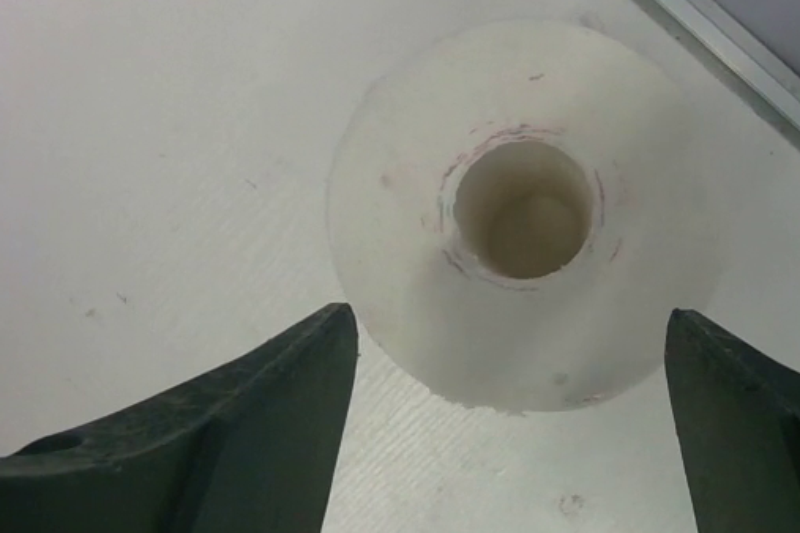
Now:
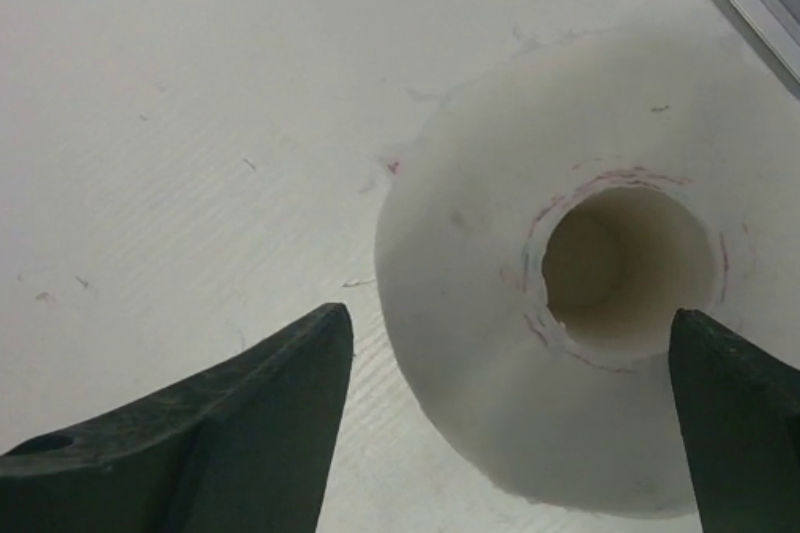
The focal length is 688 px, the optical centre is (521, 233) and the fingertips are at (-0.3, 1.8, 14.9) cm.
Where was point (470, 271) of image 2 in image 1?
[398, 221]
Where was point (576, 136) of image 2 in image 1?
[470, 105]
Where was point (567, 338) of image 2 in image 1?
[480, 266]
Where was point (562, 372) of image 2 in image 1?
[480, 296]
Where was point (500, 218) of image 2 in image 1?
[418, 177]
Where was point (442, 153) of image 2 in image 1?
[367, 131]
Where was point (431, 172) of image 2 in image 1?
[360, 147]
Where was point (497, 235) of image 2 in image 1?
[416, 191]
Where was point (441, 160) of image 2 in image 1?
[365, 136]
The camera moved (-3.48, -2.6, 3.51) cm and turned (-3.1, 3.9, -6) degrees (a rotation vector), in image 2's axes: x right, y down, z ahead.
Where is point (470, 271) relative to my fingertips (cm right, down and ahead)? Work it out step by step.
Same point in image 1: (398, 221)
Lens distortion: small
Corrected for the turn = (398, 221) rotated by (3.1, -3.9, 6) degrees = (353, 168)
Shift in x = 353 − 470 = -117 px
Pixels from centre = 353 − 521 = -168 px
Depth = (focal length × move right − pixels from centre × move ahead) / shift = (688 × (-3.48) − (-168) × 3.51) / (-117) = (-2394.24 − (-589.68)) / (-117) = -1804.56 / (-117) = 15.4 cm
Right of the camera = (x − centre x) × depth / focal length = (470 − 521) × 15.4 / 688 = -1.1 cm
Down from the camera = (y − centre y) × depth / focal length = (271 − 233) × 15.4 / 688 = 0.9 cm
From the fingertips = (right, down, depth) − fingertips = (-1.1, 0.9, 15.4) − (-0.3, 1.8, 14.9) = (-0.8, -0.9, 0.5) cm
Between the fingers? maybe
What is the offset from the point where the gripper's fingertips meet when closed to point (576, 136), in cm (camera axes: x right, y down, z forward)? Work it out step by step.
Same point in image 1: (470, 105)
Lens distortion: small
Corrected for the turn = (470, 105) rotated by (3.1, -3.9, 6) degrees = (438, 58)
Shift in x = 438 − 576 = -138 px
Pixels from centre = 438 − 521 = -83 px
Depth = (focal length × move right − pixels from centre × move ahead) / shift = (688 × (-3.48) − (-83) × 3.51) / (-138) = (-2394.24 − (-291.33)) / (-138) = -2102.91 / (-138) = 15.2 cm
Right of the camera = (x − centre x) × depth / focal length = (576 − 521) × 15.2 / 688 = 1.2 cm
Down from the camera = (y − centre y) × depth / focal length = (136 − 233) × 15.2 / 688 = -2.1 cm
From the fingertips = (right, down, depth) − fingertips = (1.2, -2.1, 15.2) − (-0.3, 1.8, 14.9) = (1.5, -3.9, 0.3) cm
Between the fingers? no
